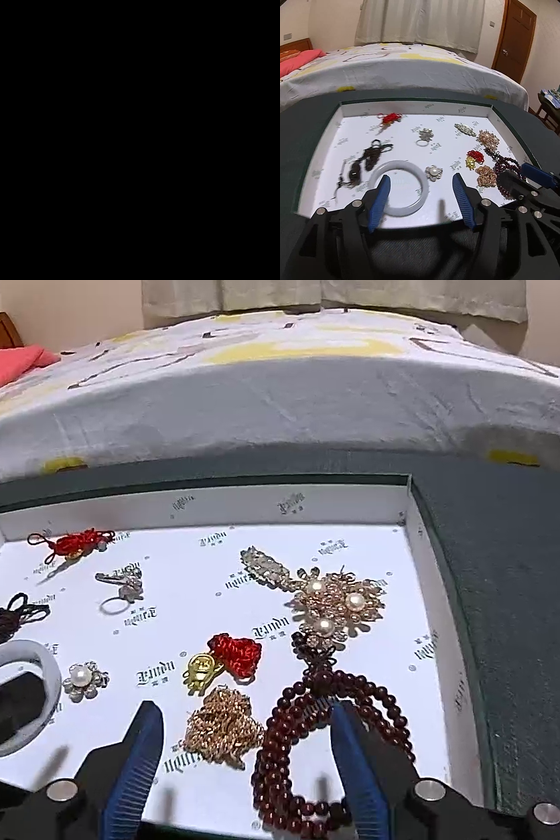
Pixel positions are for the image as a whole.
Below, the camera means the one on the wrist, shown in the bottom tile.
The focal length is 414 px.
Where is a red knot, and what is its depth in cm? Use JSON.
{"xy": [241, 657], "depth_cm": 18.4}
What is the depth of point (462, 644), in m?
0.146
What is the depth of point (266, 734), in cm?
15.6
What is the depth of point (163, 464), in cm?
46.1
